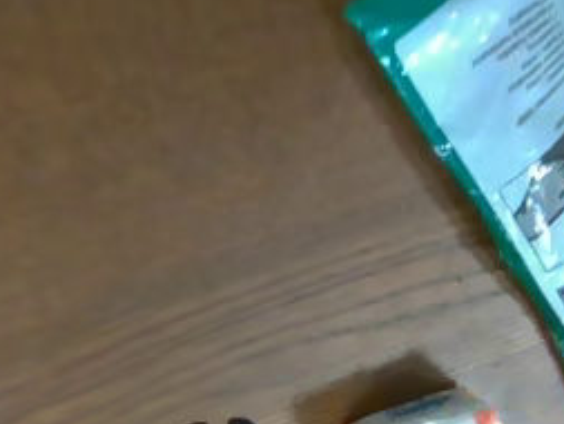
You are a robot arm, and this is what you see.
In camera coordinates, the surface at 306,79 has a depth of 9.3 in.
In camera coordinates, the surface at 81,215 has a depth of 8.5 in.
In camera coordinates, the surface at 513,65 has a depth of 9.6 in.
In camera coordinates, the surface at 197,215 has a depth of 9.1 in.
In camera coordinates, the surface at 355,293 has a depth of 10.1 in.
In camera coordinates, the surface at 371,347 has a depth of 10.3 in.
